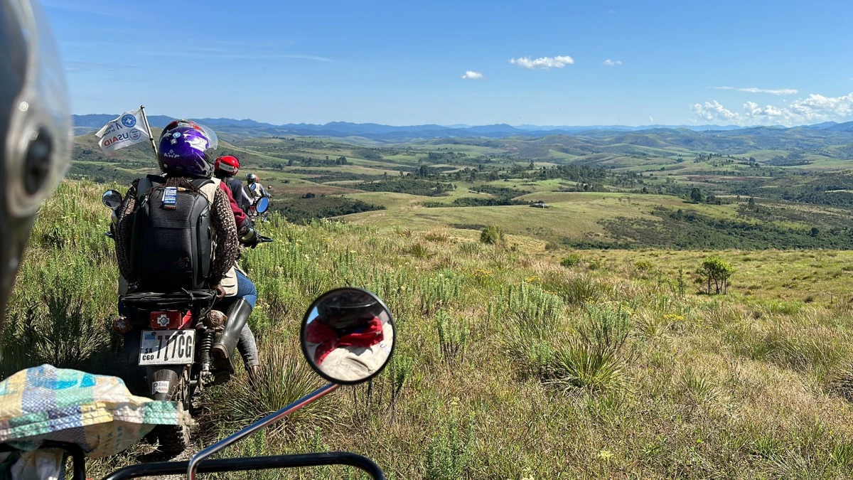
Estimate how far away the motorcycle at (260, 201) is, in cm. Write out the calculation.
Opposite edges: (257, 181), (261, 221)
True span ≈ 37.3 cm
Span in the image = √((261 - 257)² + (221 - 181)²) = 40 px
Focal length ≈ 550 px
Depth = focal length · true span / span in the image = 550 · 37.3 / 40 = 512.9 cm
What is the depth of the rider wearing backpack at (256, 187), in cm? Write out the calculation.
Opposite edges: (250, 173), (268, 198)
True span ≈ 34.8 cm
Span in the image = √((268 - 250)² + (198 - 173)²) = 31 px
Depth = focal length · true span / span in the image = 550 · 34.8 / 31 = 617.4 cm
